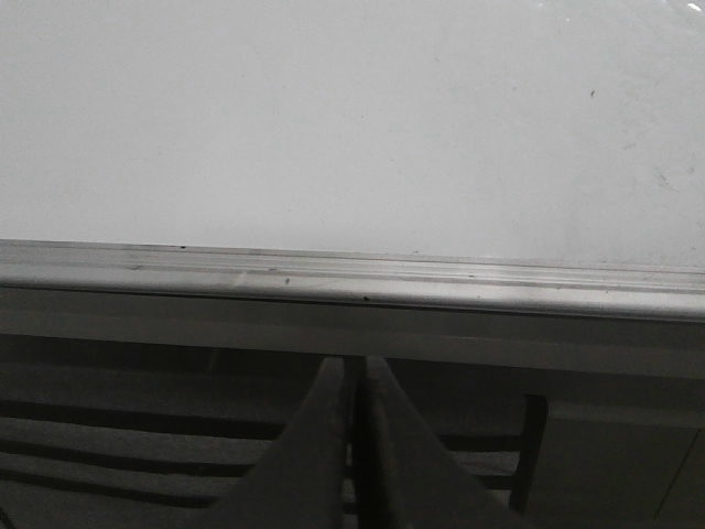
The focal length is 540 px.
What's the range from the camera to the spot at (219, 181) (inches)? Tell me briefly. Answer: The spot at (219, 181) lies at roughly 9in from the camera.
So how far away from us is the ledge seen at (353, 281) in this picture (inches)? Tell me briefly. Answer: The distance between the lens and the ledge seen at (353, 281) is 9in.
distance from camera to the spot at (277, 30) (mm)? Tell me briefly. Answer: In this image, the depth of the spot at (277, 30) is roughly 232mm.
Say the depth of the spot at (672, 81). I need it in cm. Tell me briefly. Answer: In camera coordinates, the spot at (672, 81) has a depth of 21cm.
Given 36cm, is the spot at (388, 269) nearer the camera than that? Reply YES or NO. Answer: YES.
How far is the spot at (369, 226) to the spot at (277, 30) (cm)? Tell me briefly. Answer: distance from the spot at (369, 226) to the spot at (277, 30) is roughly 9cm
